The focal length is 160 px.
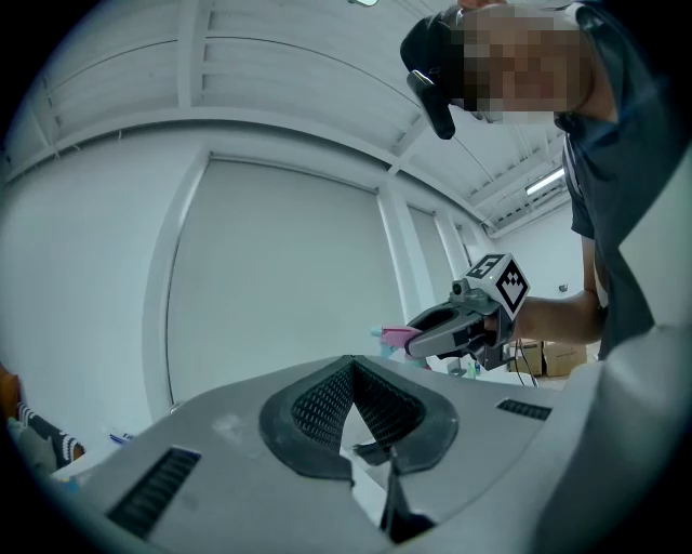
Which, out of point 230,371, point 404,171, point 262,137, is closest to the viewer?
point 230,371

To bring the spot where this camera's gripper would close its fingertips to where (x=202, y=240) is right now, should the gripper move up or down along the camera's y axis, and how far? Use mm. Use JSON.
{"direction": "up", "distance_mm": 264}

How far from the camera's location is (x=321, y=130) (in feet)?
3.195

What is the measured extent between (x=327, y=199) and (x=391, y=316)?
1.037 m

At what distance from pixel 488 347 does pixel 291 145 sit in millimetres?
1511

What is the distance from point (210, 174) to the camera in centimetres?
83.8

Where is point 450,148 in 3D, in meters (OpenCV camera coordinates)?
(1.081, -1.366, 1.288)

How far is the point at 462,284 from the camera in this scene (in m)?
0.233

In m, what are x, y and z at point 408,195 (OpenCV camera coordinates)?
(0.672, -0.924, 1.651)

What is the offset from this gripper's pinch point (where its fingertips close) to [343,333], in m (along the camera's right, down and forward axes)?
(-0.037, 0.286, 0.845)

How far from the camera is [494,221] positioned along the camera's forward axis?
2.475 meters

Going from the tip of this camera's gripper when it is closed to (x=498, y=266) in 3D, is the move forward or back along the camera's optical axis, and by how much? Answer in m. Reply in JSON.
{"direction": "forward", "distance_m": 0.076}

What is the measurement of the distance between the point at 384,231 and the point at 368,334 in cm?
90.2

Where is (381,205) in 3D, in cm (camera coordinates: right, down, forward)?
(31.9, -70.1, 147.7)

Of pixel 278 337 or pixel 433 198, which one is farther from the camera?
pixel 433 198

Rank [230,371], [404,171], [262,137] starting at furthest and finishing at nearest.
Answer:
[404,171], [262,137], [230,371]

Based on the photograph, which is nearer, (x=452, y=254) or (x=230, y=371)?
(x=230, y=371)

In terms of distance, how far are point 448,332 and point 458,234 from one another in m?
2.811

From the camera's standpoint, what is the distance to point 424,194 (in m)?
1.685

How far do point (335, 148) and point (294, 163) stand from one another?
0.386m

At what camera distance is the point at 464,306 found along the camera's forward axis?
21.4 centimetres

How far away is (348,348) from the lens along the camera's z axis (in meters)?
0.942

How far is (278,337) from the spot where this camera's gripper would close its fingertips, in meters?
0.817

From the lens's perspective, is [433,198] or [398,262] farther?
[433,198]

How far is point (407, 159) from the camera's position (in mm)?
1298

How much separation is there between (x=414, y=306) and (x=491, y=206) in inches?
100.03

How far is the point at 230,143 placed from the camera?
0.829 metres
